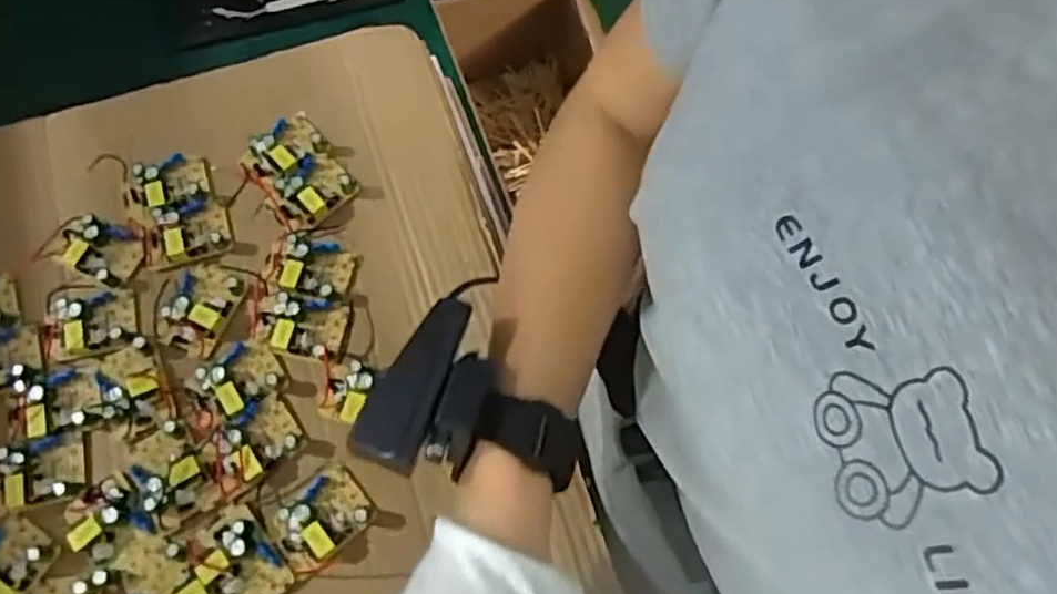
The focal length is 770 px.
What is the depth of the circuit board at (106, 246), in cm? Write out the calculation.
Edge pixels: (57, 235), (143, 264)
Physical span ≈ 5.4 cm
Span in the image = √((143 - 57)² + (264 - 235)²) = 91 px
Depth = focal length · physical span / span in the image = 770 · 5.4 / 91 = 45.7 cm
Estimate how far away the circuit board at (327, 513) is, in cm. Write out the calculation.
Edge pixels: (279, 548), (363, 489)
Physical span ≈ 5.3 cm
Span in the image = √((363 - 279)² + (548 - 489)²) = 103 px
Depth = focal length · physical span / span in the image = 770 · 5.3 / 103 = 39.6 cm
